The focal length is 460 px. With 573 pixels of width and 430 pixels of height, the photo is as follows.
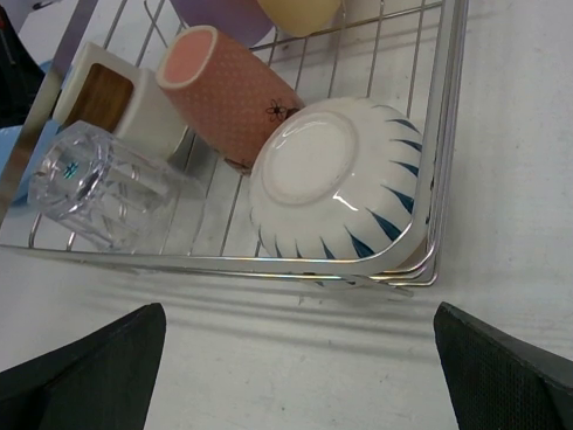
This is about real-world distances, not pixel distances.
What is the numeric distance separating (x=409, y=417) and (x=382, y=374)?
27 millimetres

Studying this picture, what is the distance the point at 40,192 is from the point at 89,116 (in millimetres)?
69

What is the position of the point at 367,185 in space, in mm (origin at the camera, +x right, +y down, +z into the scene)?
(38, -14, 217)

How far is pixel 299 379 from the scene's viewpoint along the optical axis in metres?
0.274

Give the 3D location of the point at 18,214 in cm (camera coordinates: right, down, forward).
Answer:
(-31.0, 0.0, 53.7)

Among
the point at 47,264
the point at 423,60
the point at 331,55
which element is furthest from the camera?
the point at 47,264

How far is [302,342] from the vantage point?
0.283 m

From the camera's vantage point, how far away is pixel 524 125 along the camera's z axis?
0.269 meters

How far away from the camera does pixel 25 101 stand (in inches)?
16.27

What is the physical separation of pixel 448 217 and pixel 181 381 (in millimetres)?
211

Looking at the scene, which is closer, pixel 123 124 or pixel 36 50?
pixel 123 124

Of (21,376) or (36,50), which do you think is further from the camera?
(36,50)

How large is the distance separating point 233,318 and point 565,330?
202 millimetres

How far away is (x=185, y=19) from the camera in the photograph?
31.7 centimetres

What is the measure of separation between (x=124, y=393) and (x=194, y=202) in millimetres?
233

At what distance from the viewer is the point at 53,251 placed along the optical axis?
0.269 meters

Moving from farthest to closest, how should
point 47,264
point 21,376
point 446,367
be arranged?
point 47,264, point 446,367, point 21,376

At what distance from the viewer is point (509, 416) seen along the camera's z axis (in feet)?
0.298

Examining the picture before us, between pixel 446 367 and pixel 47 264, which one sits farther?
pixel 47 264

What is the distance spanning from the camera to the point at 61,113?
33.2 centimetres

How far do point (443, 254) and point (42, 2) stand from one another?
840 millimetres

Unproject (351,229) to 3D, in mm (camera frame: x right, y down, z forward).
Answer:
(31, 7, 217)

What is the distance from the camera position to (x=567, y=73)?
0.268m
